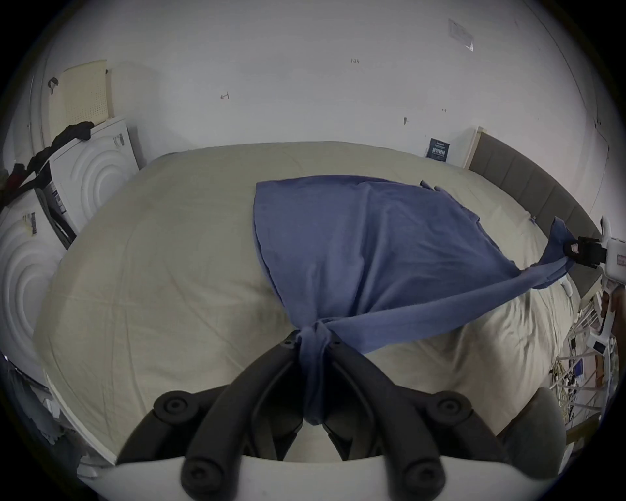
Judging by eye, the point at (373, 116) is 80 cm from the camera.
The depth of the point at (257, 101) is 70 cm.
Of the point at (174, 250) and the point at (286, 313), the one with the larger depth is the point at (174, 250).
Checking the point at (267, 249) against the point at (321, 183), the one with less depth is the point at (267, 249).
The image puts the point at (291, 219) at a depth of 31 cm.
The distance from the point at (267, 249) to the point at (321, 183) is 23 cm.
